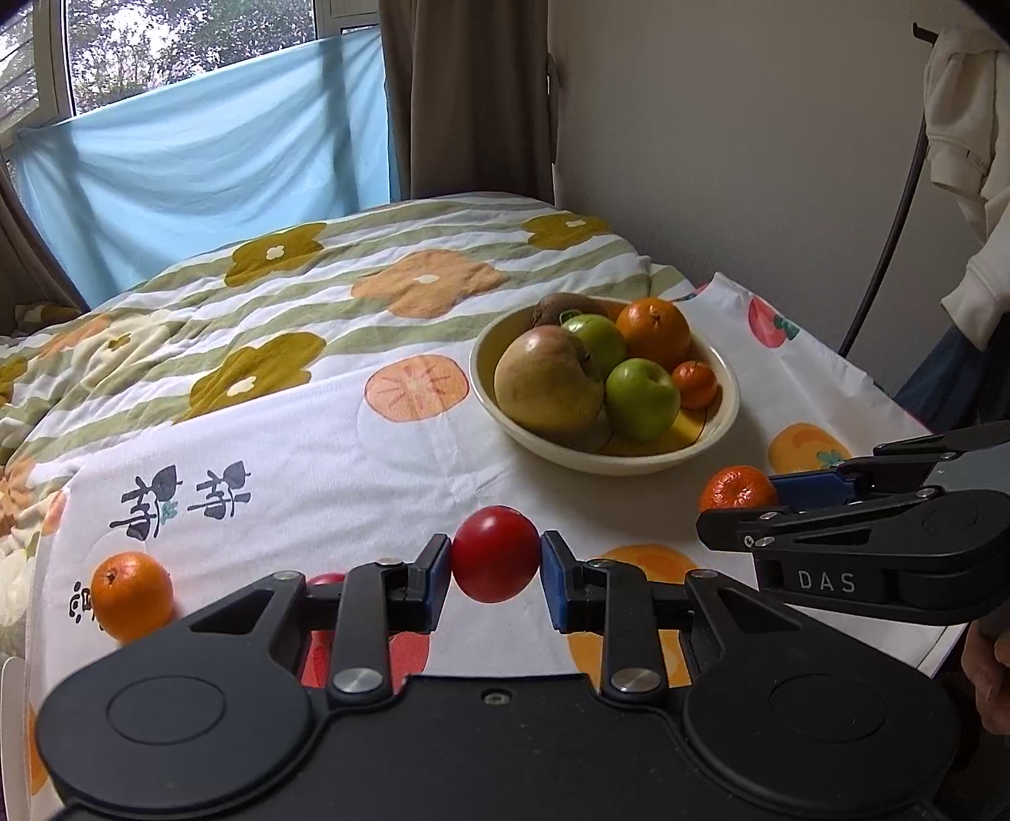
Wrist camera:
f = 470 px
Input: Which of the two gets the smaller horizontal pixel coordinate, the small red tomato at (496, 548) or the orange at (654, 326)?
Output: the small red tomato
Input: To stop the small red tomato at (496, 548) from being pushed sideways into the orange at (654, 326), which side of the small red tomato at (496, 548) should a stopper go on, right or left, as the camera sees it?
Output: right
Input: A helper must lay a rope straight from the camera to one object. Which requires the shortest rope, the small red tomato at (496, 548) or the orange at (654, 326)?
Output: the small red tomato
